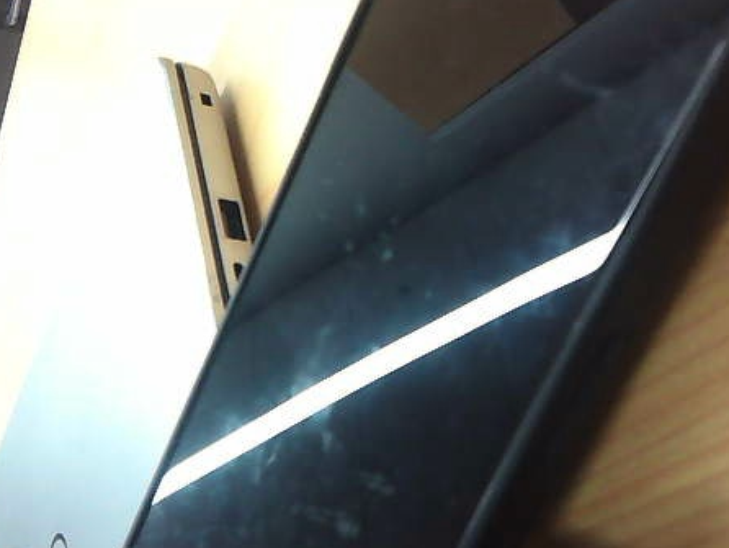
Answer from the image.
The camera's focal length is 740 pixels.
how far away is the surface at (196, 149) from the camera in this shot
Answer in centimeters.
19.5

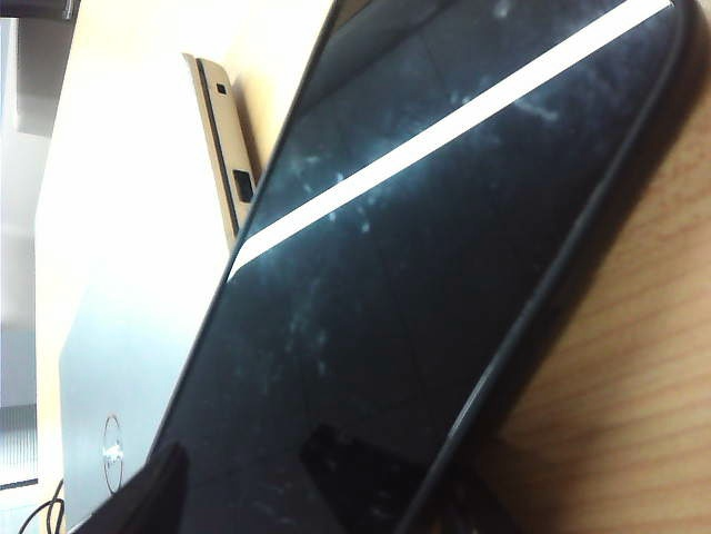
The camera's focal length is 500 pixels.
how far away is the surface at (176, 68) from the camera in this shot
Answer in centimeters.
19.3

